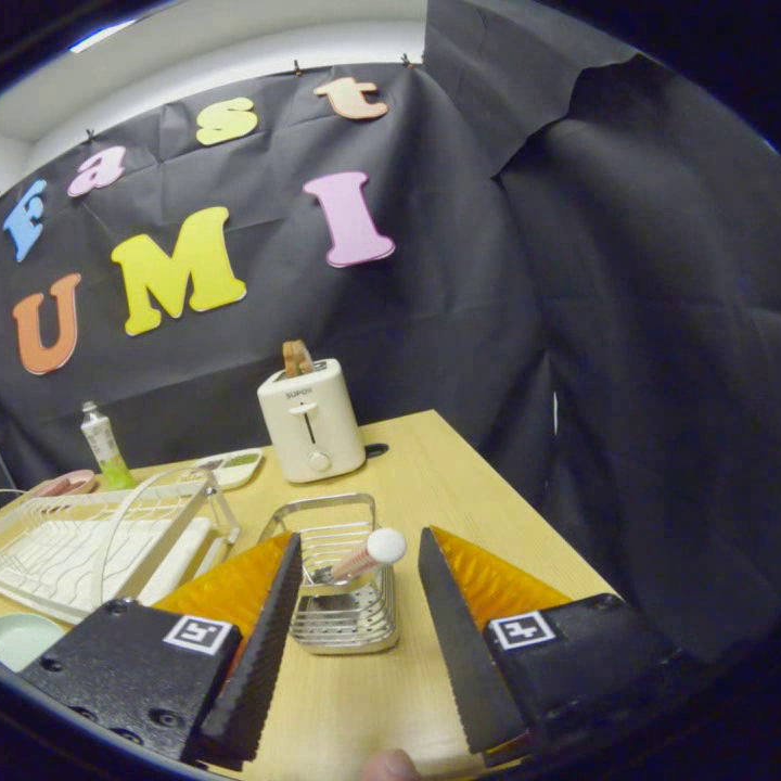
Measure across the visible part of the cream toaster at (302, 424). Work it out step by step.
Actual span ~ 11.8 cm
Edges: (269, 434), (353, 411)
Span in the image = sqrt((353 - 269)**2 + (434 - 411)**2) = 87 px
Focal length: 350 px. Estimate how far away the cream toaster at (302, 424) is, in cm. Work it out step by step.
Depth = focal length * actual span / span in the image = 350 * 11.8 / 87 = 47.5 cm
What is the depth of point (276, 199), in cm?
70.9
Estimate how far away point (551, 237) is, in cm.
62.0
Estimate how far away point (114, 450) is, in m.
0.525
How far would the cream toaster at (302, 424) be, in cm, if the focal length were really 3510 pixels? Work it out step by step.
Depth = focal length * actual span / span in the image = 3510 * 11.8 / 87 = 476.1 cm
